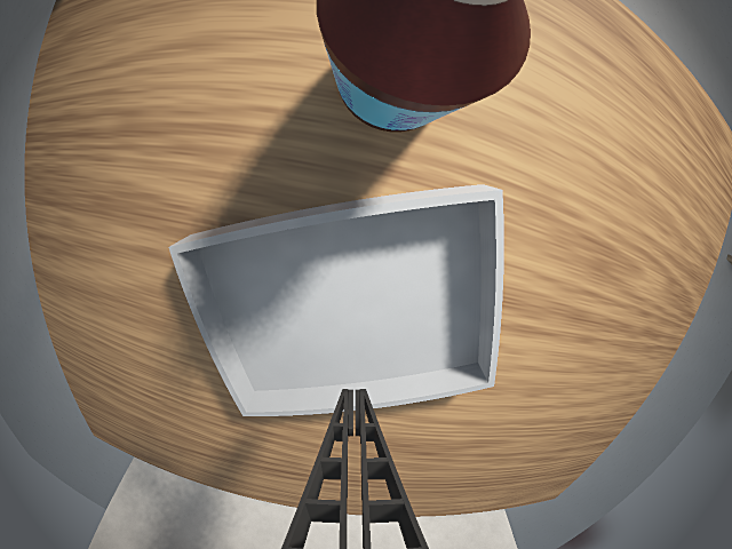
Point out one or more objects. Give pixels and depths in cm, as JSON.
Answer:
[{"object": "bottle", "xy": [421, 55], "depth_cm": 5.8}, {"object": "tray", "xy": [352, 300], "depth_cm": 20.1}]

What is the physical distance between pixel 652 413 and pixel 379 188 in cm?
272.9

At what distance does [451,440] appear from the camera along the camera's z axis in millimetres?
269

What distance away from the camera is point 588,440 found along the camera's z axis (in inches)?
11.86

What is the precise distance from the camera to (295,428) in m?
0.255

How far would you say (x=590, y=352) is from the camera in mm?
234

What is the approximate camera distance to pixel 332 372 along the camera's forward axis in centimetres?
22.4

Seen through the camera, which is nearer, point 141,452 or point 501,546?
point 141,452

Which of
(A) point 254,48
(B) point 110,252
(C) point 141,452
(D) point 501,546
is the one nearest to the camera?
(A) point 254,48

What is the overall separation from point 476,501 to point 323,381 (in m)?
0.338

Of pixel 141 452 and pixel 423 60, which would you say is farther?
pixel 141 452

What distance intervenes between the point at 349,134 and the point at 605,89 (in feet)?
0.652

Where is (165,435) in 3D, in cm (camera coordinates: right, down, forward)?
(-24.0, 19.2, 26.9)

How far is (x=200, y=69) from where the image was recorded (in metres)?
0.141

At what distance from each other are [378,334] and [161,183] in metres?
0.187

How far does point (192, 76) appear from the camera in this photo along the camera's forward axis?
5.61 inches

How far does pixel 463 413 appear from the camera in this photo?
25.2 centimetres

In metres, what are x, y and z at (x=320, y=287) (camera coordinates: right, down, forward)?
(-0.030, 0.009, 0.197)
